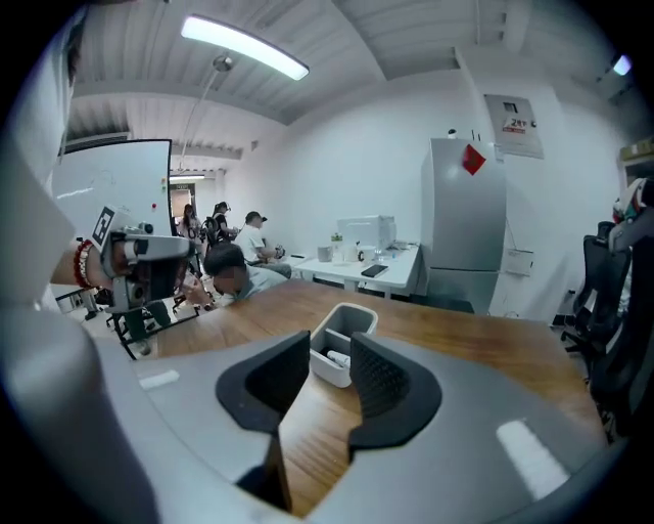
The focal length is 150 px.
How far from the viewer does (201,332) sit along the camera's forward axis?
341mm

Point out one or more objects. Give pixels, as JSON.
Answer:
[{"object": "holder", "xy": [346, 341]}]

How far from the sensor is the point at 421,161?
1249 millimetres

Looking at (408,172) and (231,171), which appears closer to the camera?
(408,172)

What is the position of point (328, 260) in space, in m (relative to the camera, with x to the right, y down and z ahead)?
(-0.011, 0.018, 0.936)

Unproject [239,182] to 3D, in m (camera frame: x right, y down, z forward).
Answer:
(-2.349, -1.939, 3.433)

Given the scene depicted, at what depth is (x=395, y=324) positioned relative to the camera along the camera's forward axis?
1.199 ft

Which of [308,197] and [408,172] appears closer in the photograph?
[408,172]

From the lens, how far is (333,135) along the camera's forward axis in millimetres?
1734

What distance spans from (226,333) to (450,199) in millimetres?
1250

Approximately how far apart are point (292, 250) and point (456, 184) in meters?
2.39

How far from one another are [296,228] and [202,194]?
14.195ft

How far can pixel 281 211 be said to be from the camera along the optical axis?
2.61m

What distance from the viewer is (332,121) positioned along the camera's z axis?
1686mm

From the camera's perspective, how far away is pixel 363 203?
5.652 feet

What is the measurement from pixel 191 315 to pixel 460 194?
2866mm

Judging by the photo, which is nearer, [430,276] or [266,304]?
[266,304]

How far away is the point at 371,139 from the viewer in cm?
147.9
